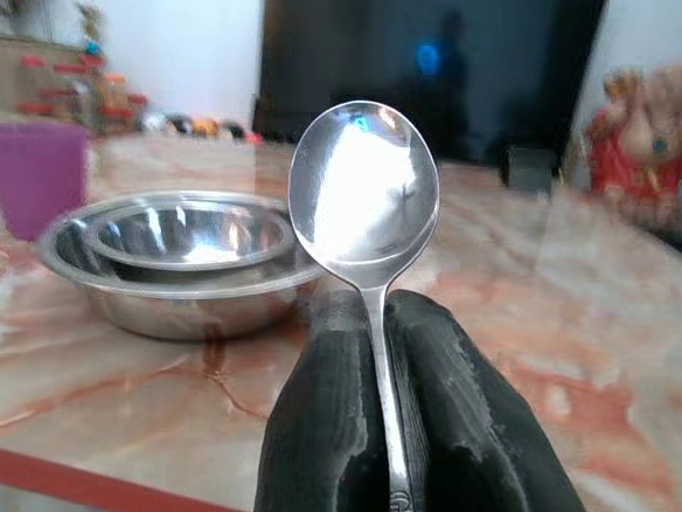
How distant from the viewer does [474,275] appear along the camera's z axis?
16.13 inches

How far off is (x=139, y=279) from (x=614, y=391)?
0.267m

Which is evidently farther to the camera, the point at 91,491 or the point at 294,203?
the point at 91,491

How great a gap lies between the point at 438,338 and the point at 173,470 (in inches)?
5.76

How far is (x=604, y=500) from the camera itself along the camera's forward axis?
7.44 inches

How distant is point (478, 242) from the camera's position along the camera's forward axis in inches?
19.70

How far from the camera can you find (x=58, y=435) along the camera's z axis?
7.37 inches

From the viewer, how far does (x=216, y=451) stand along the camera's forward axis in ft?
0.619

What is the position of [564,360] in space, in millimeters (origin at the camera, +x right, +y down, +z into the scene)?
(134, 63, 288)

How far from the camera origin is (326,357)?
0.070 metres

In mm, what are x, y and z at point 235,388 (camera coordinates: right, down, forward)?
(-51, 64, 227)

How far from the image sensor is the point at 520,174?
83.6 cm

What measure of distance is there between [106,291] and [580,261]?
43.1cm

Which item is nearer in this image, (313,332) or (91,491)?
(313,332)

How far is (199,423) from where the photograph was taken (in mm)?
203

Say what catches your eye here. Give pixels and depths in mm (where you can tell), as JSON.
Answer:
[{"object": "bowls", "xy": [183, 256]}, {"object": "spoon", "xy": [364, 194], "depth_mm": 122}]

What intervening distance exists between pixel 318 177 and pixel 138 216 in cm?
22.9

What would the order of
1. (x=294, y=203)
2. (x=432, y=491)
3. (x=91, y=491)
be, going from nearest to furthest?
(x=432, y=491) → (x=294, y=203) → (x=91, y=491)
